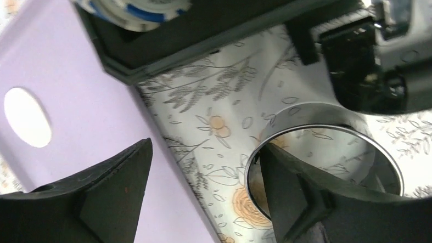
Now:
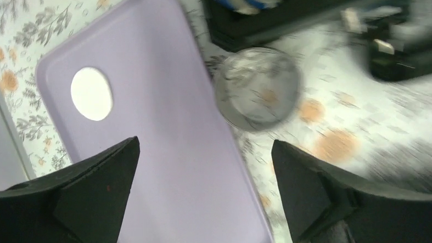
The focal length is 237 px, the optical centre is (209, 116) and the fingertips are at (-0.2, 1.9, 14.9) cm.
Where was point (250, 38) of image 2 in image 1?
[151, 66]
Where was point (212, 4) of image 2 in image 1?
[92, 19]
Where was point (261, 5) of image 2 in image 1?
[159, 17]
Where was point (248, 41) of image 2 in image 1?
[149, 71]
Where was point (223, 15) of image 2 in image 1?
[111, 32]
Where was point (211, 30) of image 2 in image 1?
[101, 56]
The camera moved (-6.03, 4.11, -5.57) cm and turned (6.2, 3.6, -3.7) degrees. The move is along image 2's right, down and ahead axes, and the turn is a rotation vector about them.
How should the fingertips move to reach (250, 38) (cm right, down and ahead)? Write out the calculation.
In image 1: (151, 66)
Lens distortion: small
Corrected for the turn = (151, 66) rotated by (-6.2, -3.6, 3.7) degrees = (139, 88)
Disparity in x = 139 - 250 = -111 px
Pixels from centre = 139 - 209 = -70 px
Depth = (focal length * move right - pixels from centre * move ahead) / disparity = (237 * (-6.03) - (-70) * (-5.57)) / (-111) = (-1429.11 - 389.9) / (-111) = -1819.01 / (-111) = 16.4 cm
Right of the camera = (x - centre x) * depth / focal length = (250 - 209) * 16.4 / 237 = 2.8 cm
Down from the camera = (y - centre y) * depth / focal length = (38 - 116) * 16.4 / 237 = -5.4 cm
From the fingertips = (right, down, depth) - fingertips = (2.8, -5.4, 16.4) - (-0.2, 1.9, 14.9) = (3.0, -7.3, 1.5) cm
Between the fingers? no
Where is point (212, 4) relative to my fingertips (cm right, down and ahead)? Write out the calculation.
In image 1: (92, 19)
Lens distortion: small
Corrected for the turn = (92, 19) rotated by (-6.2, -3.6, 3.7) degrees = (84, 38)
Disparity in x = 84 - 212 = -128 px
Pixels from centre = 84 - 209 = -125 px
Depth = (focal length * move right - pixels from centre * move ahead) / disparity = (237 * (-6.03) - (-125) * (-5.57)) / (-128) = (-1429.11 - 696.25) / (-128) = -2125.36 / (-128) = 16.6 cm
Right of the camera = (x - centre x) * depth / focal length = (212 - 209) * 16.6 / 237 = 0.2 cm
Down from the camera = (y - centre y) * depth / focal length = (4 - 116) * 16.6 / 237 = -7.8 cm
From the fingertips = (right, down, depth) - fingertips = (0.2, -7.8, 16.6) - (-0.2, 1.9, 14.9) = (0.4, -9.7, 1.7) cm
Between the fingers? no
